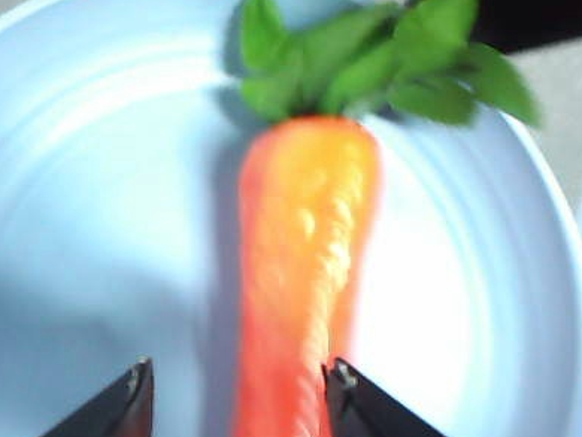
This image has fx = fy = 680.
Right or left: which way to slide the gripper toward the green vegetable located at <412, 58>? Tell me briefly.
Right, I think.
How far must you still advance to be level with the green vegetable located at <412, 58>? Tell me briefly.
Still 4.6 inches.
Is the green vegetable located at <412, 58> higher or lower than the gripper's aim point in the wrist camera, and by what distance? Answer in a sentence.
Go 2.0 inches up.
